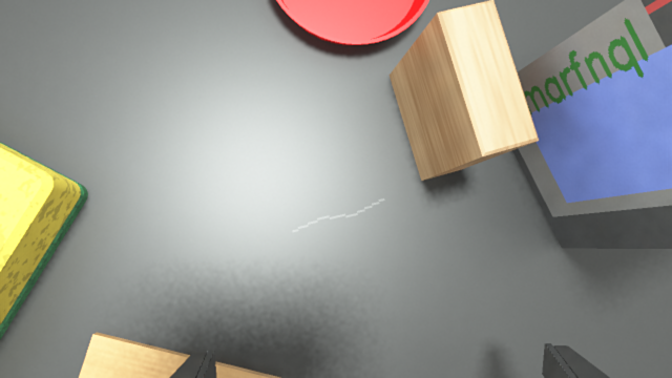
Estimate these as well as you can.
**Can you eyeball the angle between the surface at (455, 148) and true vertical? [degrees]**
0

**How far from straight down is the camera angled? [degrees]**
11

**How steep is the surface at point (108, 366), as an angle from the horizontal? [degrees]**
0

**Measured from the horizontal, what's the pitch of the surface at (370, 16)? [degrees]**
0

